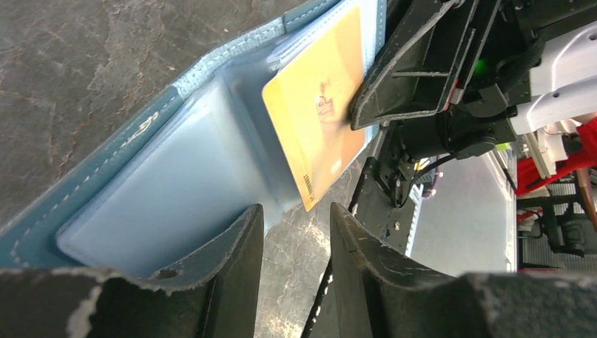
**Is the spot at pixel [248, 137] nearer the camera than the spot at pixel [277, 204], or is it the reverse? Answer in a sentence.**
The spot at pixel [248, 137] is closer to the camera.

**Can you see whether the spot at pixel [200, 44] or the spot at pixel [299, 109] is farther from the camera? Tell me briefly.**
the spot at pixel [200, 44]

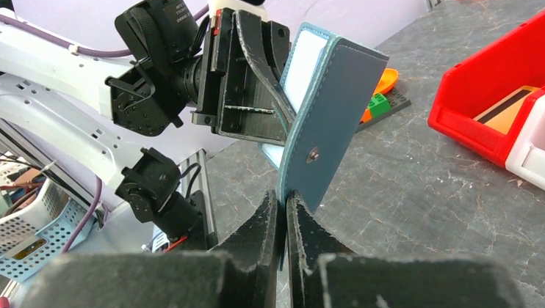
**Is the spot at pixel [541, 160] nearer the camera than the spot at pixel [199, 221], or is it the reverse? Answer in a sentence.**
The spot at pixel [541, 160] is closer to the camera.

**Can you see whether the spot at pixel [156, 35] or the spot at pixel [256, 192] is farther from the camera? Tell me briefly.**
the spot at pixel [256, 192]

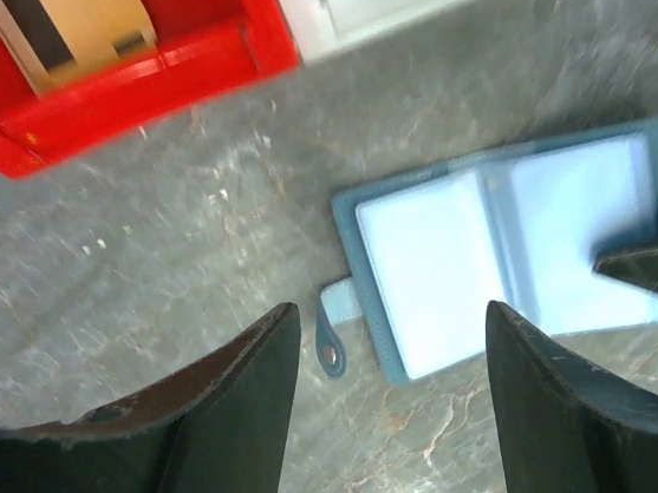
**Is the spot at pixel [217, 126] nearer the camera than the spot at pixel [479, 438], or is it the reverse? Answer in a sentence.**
The spot at pixel [217, 126] is closer to the camera.

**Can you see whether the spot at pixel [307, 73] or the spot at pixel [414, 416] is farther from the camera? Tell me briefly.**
the spot at pixel [414, 416]

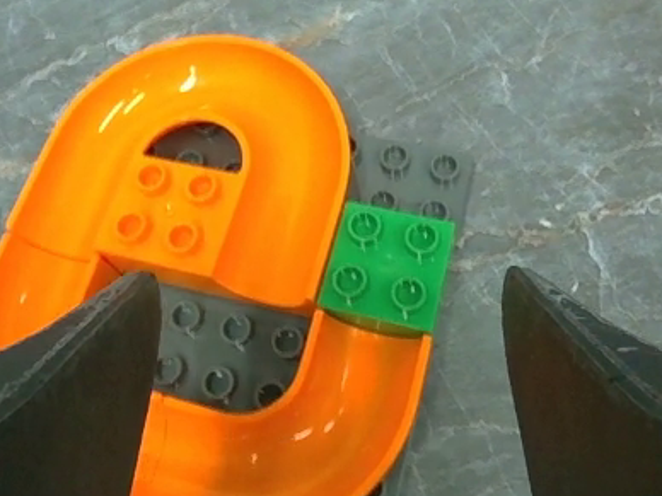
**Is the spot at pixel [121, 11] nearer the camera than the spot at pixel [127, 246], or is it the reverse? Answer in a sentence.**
The spot at pixel [127, 246] is closer to the camera.

